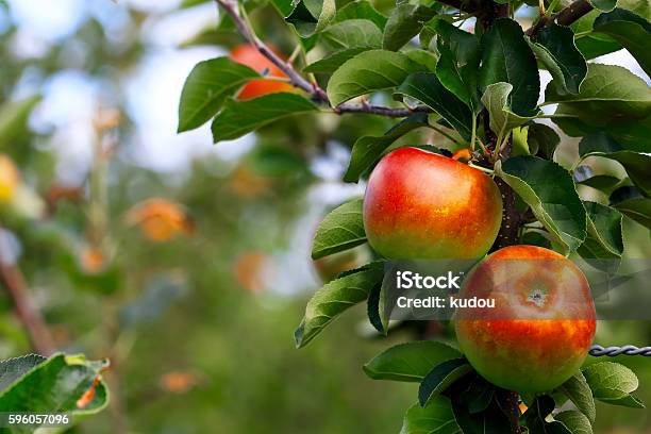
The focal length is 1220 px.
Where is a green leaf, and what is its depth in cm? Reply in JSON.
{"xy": [256, 114], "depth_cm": 75.3}
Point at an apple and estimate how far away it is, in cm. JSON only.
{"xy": [527, 319], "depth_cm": 61.5}
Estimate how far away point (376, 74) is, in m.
0.67
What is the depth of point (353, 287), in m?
0.66
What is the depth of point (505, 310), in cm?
61.9
